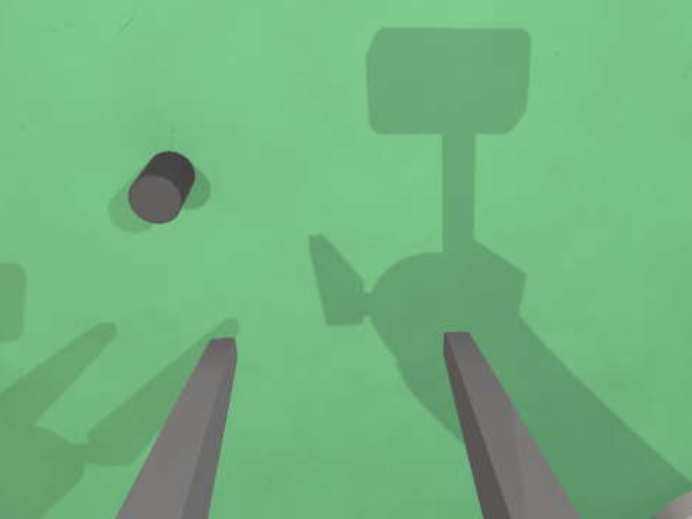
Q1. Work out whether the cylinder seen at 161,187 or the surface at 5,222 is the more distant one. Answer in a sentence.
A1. Between the surface at 5,222 and the cylinder seen at 161,187, the one that lies farther from the camera is the surface at 5,222.

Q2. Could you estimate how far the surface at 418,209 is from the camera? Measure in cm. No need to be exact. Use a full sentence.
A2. The distance between the camera and the surface at 418,209 comes out to 29 cm.

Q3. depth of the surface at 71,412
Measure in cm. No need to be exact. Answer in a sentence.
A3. Relative to the camera, the surface at 71,412 sits at a depth of 34 cm.

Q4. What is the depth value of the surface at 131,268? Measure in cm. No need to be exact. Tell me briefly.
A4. The camera depth at the surface at 131,268 is 29 cm.

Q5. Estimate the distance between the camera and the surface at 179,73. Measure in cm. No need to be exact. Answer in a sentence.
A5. Relative to the camera, the surface at 179,73 sits at a depth of 25 cm.

